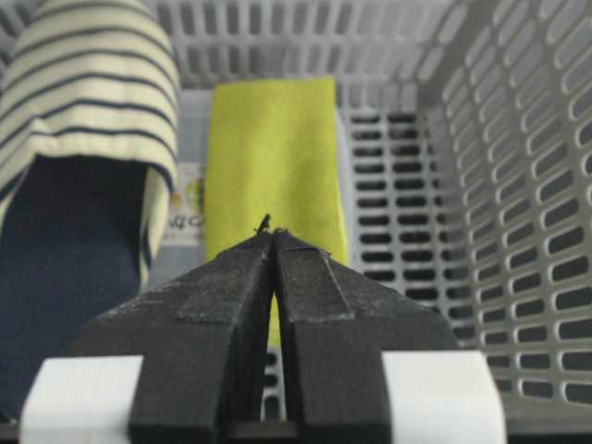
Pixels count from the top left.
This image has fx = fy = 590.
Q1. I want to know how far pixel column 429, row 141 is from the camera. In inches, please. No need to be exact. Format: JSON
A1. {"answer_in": 19}

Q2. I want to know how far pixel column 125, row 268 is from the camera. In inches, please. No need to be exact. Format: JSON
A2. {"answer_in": 13}

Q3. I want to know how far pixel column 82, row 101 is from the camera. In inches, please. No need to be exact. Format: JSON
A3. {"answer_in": 12}

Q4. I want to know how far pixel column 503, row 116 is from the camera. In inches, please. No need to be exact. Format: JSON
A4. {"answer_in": 15}

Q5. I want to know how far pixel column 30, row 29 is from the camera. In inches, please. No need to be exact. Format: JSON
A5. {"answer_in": 14}

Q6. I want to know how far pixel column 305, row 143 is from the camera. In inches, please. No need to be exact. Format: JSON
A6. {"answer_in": 14}

